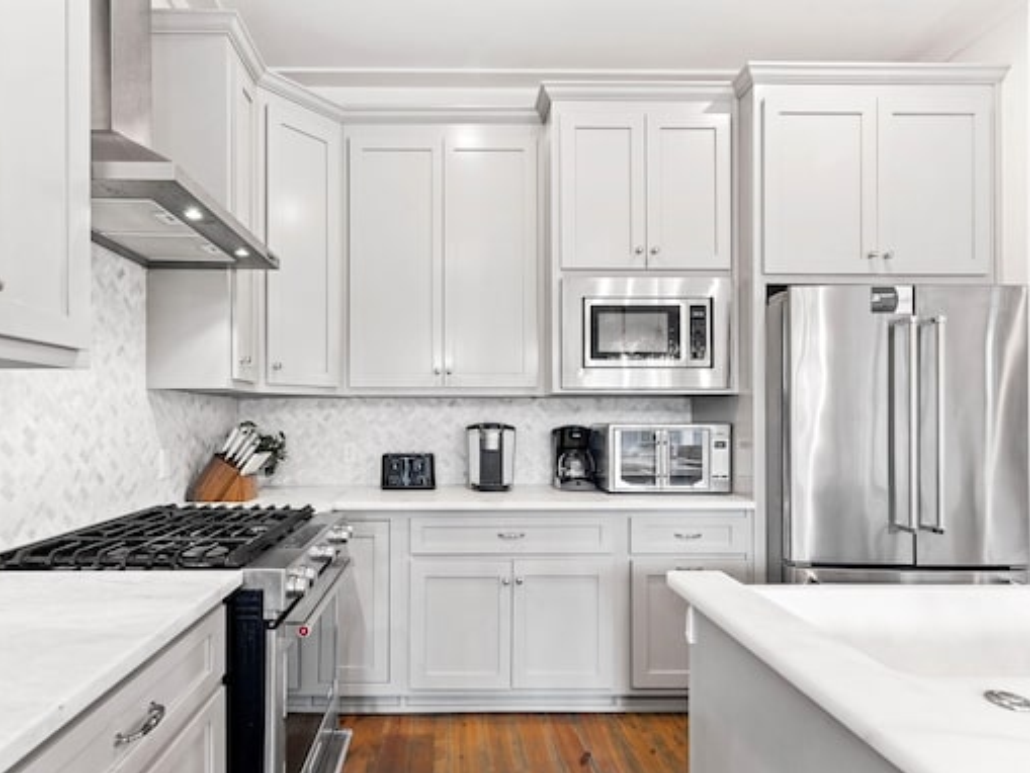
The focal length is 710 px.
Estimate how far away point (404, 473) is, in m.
3.436
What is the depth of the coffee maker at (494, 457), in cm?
334.4
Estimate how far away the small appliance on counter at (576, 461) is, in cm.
343.6
